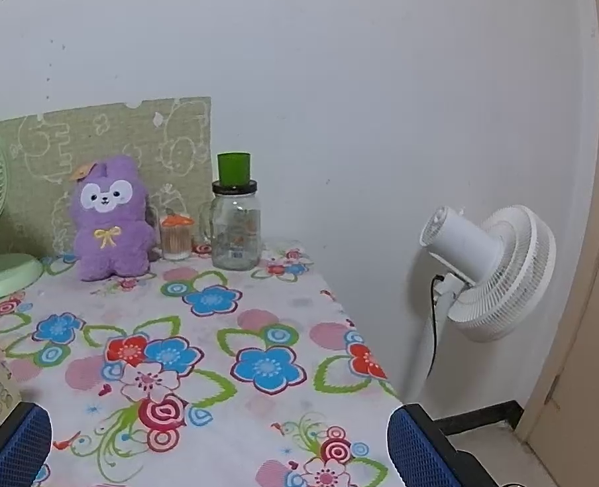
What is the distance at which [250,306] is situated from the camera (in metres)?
0.56

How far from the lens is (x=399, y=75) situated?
77.0 cm

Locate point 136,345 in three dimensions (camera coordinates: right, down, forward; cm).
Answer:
(-19.3, 12.0, 44.7)

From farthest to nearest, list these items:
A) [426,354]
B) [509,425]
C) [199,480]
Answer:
1. [509,425]
2. [426,354]
3. [199,480]

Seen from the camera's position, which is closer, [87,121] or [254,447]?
[254,447]

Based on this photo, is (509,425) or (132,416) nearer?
(132,416)

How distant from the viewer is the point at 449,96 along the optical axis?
81.1 cm

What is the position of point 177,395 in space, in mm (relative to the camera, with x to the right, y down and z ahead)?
(-118, 150, 372)

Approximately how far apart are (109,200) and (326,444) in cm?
50.9

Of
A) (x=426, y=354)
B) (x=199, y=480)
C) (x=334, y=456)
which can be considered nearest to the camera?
(x=199, y=480)

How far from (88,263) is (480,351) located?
105.0cm

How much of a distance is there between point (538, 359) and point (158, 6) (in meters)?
1.43

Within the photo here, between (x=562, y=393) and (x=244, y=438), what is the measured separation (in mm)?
1204

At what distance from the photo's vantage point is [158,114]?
0.69 m

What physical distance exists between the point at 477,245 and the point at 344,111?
356 mm

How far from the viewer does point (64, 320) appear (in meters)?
0.48

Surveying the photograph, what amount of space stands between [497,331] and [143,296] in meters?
0.63

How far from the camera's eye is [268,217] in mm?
801

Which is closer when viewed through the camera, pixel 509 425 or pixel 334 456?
pixel 334 456

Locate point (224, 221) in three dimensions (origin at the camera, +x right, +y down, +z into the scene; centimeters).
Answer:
(-11.7, -3.6, 64.2)

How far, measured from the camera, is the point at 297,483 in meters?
0.28

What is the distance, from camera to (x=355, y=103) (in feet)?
2.52

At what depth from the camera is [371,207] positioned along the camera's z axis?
85.0cm
